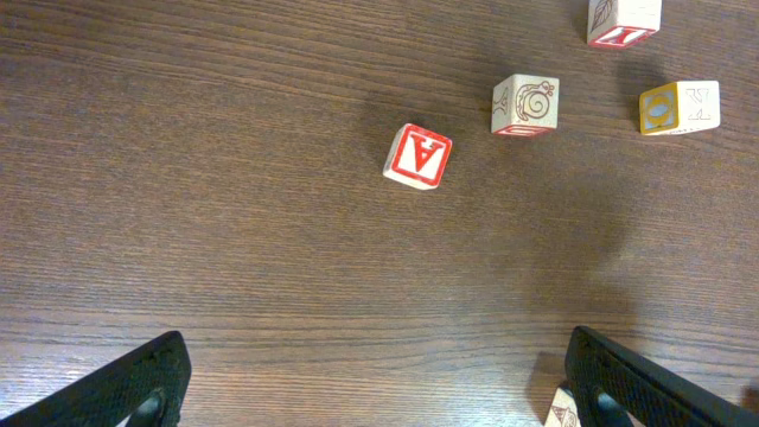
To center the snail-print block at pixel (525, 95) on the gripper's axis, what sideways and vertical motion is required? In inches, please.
Right: 3.5 in, up: 1.4 in
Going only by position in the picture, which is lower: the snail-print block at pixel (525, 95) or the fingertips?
The fingertips
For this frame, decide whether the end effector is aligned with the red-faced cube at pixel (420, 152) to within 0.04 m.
Yes
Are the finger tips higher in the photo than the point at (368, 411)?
Yes
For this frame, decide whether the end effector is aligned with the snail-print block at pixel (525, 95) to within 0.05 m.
No
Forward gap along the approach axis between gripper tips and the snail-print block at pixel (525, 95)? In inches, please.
Approximately 6.7 in
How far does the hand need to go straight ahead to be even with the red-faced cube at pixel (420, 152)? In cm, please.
Approximately 14.6 cm
